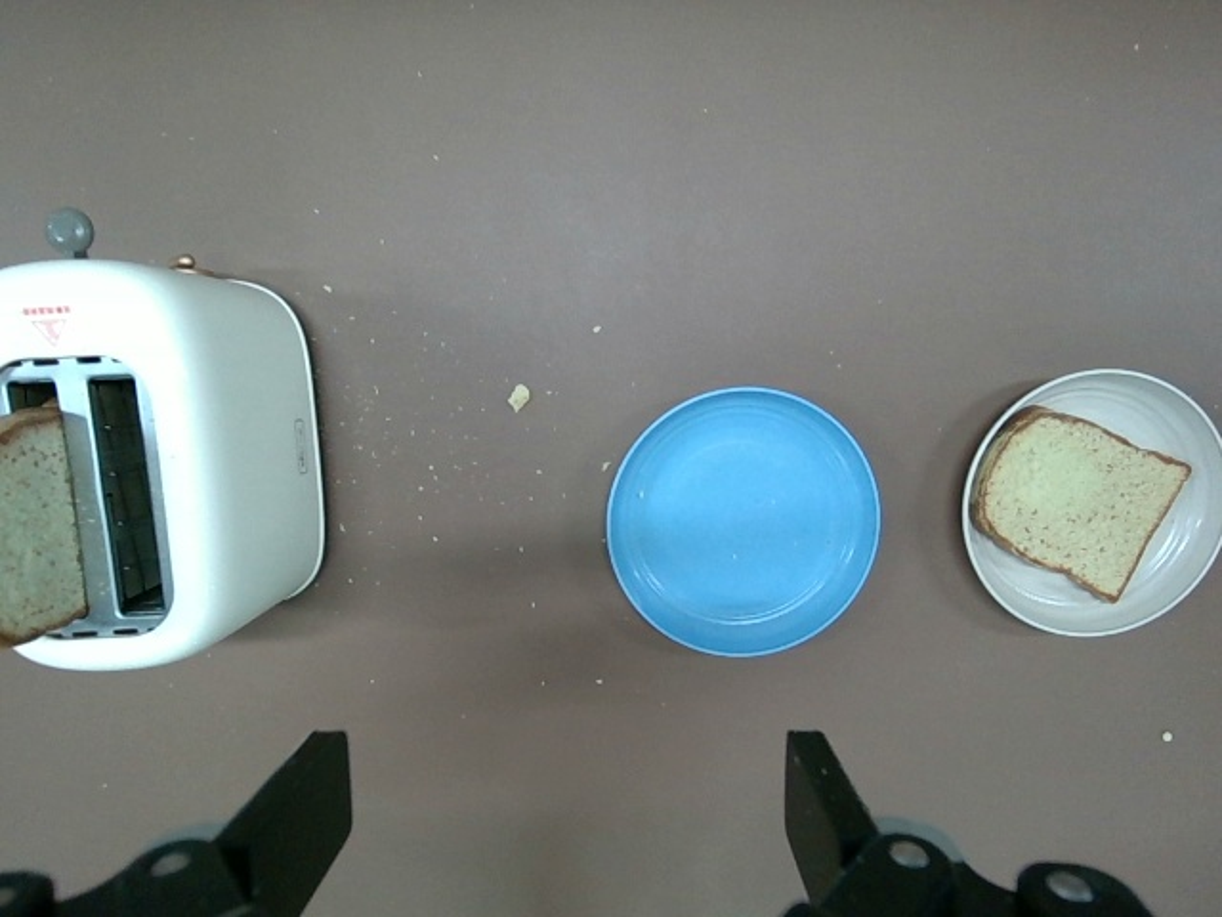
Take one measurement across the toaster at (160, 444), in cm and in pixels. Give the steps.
Physical size ≈ 21.3 cm
Opposite edges: (149, 265), (175, 660)
Size in pixels = sqrt((175 - 149)^2 + (660 - 265)^2) = 396 px
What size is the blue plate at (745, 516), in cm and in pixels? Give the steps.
Physical size ≈ 19.7 cm
Opposite edges: (608, 522), (879, 522)
Size in pixels = 879 - 608 = 271 px
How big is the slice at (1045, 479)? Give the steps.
Physical size ≈ 14.1 cm
Opposite edges: (987, 449), (1151, 535)
Size in pixels = sqrt((1151 - 987)^2 + (535 - 449)^2) = 185 px
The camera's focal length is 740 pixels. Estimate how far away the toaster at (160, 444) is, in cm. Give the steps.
Distance = focal length * physical size / size in pixels = 740 * 21.3 / 396 = 39.8 cm
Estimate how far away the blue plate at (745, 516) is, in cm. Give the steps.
Distance = focal length * physical size / size in pixels = 740 * 19.7 / 271 = 53.8 cm
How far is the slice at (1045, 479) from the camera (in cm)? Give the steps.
Distance = focal length * physical size / size in pixels = 740 * 14.1 / 185 = 56.4 cm
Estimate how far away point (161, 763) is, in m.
0.576
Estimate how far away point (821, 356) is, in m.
0.543
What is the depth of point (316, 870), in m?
0.133
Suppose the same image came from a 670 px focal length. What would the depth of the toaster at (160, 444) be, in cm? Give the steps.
Distance = focal length * physical size / size in pixels = 670 * 21.3 / 396 = 36.0 cm
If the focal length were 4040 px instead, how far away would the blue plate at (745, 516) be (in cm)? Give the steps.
Distance = focal length * physical size / size in pixels = 4040 * 19.7 / 271 = 293.7 cm
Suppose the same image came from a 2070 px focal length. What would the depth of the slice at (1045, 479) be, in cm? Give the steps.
Distance = focal length * physical size / size in pixels = 2070 * 14.1 / 185 = 157.8 cm
